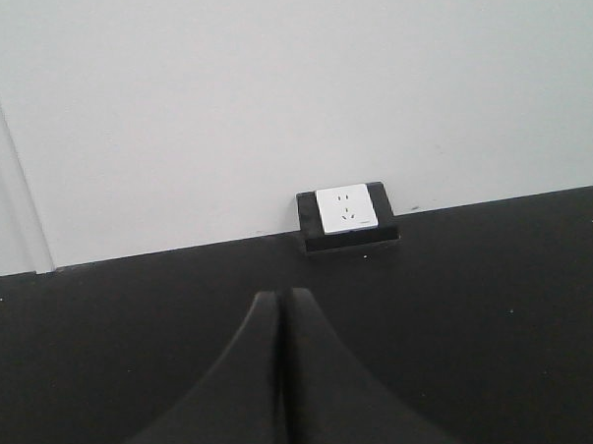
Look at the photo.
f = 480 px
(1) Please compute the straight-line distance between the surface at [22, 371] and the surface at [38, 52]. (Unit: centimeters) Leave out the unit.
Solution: 43.4
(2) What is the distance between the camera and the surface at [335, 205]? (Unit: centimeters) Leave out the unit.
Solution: 77.5
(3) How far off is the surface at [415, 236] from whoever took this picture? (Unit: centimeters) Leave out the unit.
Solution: 75.6
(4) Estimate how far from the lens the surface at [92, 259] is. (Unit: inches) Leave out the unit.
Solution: 31.9
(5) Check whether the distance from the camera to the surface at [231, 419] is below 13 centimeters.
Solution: Yes
